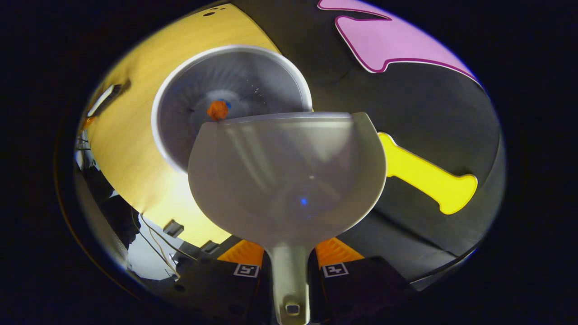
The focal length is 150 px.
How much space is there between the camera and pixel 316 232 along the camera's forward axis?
0.384ft

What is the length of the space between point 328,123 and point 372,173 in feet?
0.272

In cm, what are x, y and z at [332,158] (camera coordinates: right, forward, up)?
(5.4, 16.4, 1.1)

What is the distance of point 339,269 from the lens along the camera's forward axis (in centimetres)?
6.1

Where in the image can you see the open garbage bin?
(180, 90)

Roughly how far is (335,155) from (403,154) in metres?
0.198

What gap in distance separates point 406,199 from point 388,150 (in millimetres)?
194

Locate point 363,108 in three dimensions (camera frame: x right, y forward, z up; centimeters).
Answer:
(15.9, 24.6, 13.6)

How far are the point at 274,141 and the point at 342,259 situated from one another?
152 mm

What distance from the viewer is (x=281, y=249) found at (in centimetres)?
9.7

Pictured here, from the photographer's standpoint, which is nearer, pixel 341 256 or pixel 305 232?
pixel 341 256

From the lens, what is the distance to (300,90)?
0.191 meters

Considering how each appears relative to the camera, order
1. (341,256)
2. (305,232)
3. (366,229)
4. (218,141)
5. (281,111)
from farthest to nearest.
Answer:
1. (366,229)
2. (281,111)
3. (218,141)
4. (305,232)
5. (341,256)

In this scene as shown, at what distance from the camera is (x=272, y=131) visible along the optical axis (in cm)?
16.7

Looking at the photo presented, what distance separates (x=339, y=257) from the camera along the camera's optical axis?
0.080 metres

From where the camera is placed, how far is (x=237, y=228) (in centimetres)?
11.5

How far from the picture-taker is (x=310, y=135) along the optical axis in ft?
0.543

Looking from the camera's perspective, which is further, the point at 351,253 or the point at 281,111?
the point at 281,111

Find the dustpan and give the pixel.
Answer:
(289, 176)
